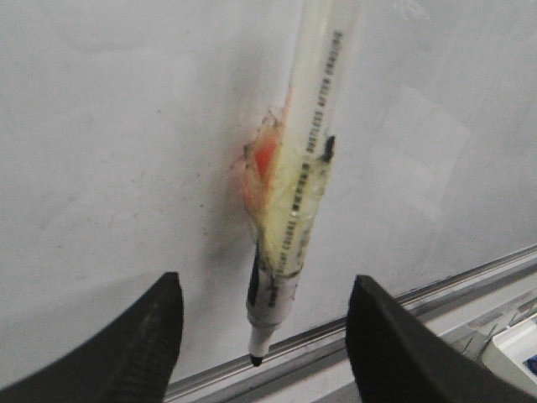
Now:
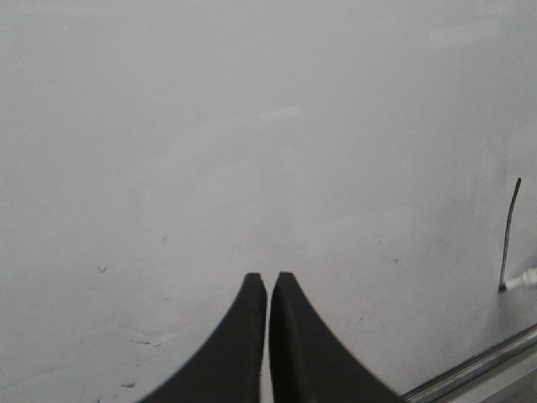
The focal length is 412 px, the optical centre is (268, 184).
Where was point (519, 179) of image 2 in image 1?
out of view
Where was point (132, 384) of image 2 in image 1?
out of view
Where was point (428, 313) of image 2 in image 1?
[364, 198]
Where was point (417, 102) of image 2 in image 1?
out of view
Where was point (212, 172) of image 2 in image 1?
out of view
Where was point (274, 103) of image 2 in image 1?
out of view
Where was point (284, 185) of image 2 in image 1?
out of view
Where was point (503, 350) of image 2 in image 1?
[426, 297]
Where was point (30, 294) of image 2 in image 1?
out of view
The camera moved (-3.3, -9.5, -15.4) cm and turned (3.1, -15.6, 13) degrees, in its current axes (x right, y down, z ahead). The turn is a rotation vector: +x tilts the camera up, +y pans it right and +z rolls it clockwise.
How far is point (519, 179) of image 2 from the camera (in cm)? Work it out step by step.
Match in image 1: out of view, so can't triangulate
Depth ~ 30.2 cm
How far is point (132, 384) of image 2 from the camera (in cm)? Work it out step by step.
Match in image 1: out of view, so can't triangulate
Depth ~ 22.3 cm
